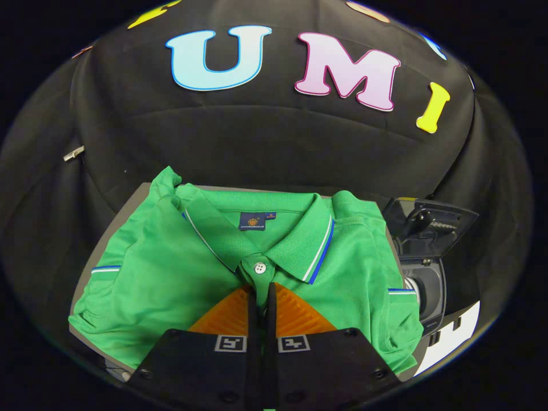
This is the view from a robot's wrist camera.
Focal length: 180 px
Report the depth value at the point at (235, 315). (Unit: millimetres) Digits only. 87
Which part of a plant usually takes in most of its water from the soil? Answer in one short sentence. The roots take in most of a plant's water.
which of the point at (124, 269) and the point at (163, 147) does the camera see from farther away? point at (163, 147)
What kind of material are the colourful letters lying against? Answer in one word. Fabric
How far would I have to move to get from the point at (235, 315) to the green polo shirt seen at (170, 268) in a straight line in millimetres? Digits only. 80
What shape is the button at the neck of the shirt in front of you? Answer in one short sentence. The button is round.
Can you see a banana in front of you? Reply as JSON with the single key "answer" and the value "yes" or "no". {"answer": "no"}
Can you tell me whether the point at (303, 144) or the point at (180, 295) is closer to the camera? point at (180, 295)
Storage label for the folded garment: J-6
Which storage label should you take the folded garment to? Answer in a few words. Storage label J-6
